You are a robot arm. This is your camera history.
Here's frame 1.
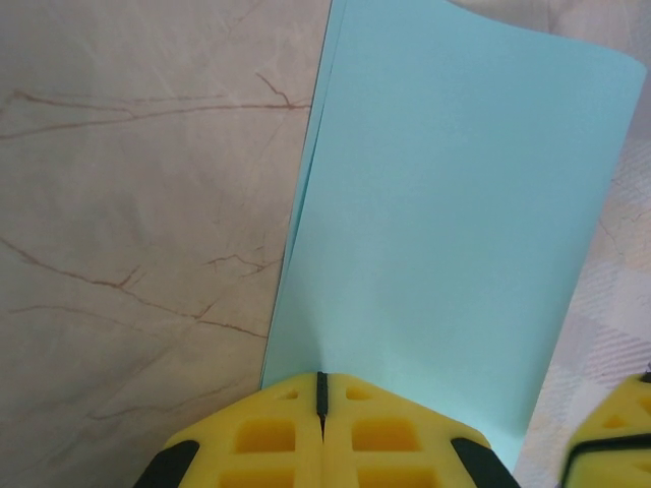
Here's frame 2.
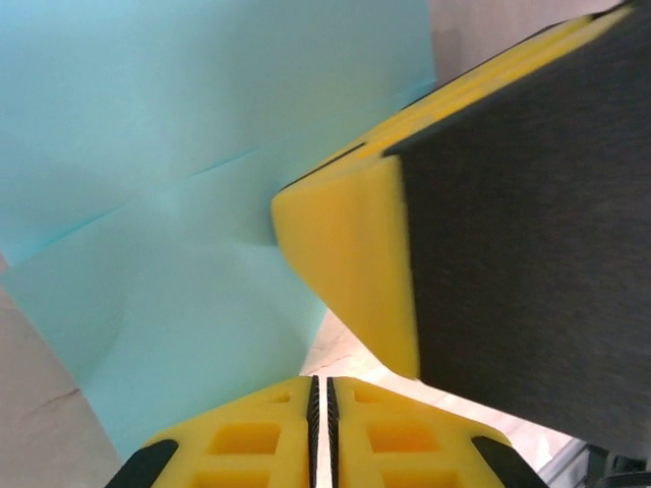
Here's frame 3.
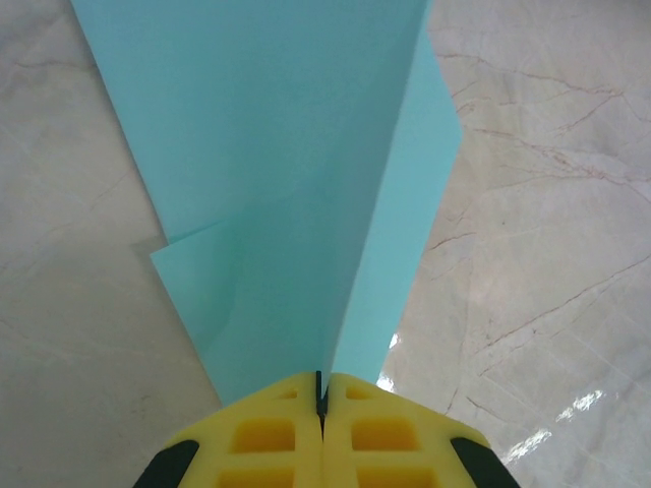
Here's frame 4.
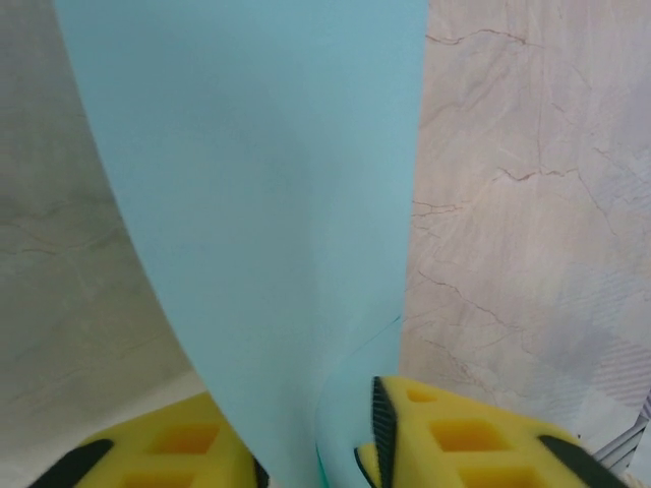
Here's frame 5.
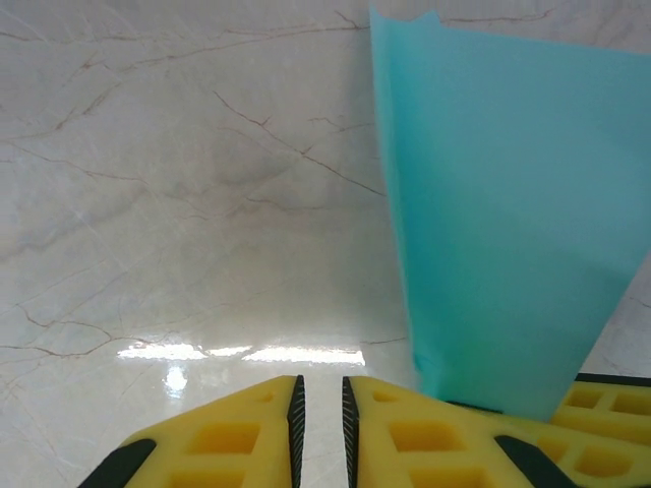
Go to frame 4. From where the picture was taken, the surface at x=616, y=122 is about 20.3cm away.
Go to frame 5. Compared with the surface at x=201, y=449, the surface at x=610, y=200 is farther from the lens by 6.8cm.
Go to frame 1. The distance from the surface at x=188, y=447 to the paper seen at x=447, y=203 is 8.0cm.
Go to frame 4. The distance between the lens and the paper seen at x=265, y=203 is 10.5cm.
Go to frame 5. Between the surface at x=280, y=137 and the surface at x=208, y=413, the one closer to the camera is the surface at x=208, y=413.
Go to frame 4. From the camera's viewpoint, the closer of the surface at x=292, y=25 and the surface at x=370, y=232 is the surface at x=292, y=25.
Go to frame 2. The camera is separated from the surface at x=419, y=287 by 5.3cm.
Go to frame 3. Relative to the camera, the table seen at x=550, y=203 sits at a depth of 14.4cm.
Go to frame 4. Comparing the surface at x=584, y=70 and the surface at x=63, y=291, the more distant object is the surface at x=584, y=70.
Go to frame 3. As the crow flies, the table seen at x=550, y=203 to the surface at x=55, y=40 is 15.5cm.
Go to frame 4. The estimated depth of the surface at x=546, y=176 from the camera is 17.9cm.
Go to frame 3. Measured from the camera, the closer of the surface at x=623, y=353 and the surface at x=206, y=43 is the surface at x=206, y=43.
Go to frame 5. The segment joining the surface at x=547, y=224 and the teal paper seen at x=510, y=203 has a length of 1.7cm.
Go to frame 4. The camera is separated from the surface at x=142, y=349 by 9.4cm.
